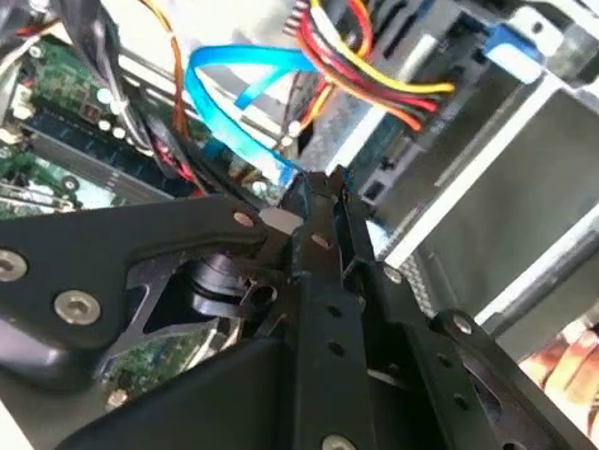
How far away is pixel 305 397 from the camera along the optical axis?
68 millimetres

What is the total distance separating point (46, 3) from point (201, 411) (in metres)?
0.24

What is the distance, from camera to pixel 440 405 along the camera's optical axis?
8.0 centimetres

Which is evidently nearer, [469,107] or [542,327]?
[469,107]

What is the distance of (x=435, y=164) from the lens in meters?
0.17

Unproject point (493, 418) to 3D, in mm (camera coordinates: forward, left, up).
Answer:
(103, -40, -40)

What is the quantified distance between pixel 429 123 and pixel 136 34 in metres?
0.20

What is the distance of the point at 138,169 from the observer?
0.30 m

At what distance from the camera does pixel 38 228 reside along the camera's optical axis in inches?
3.10

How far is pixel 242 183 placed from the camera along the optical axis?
0.27 meters

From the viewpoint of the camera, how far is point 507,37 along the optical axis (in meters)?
0.15

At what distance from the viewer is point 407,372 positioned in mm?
93

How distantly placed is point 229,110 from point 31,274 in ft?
0.68

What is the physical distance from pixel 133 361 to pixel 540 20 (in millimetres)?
384

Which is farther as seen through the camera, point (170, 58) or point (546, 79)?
point (170, 58)

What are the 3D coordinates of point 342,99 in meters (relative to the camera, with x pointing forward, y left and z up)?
(0.216, -0.018, 0.053)

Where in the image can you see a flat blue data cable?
(255,89)
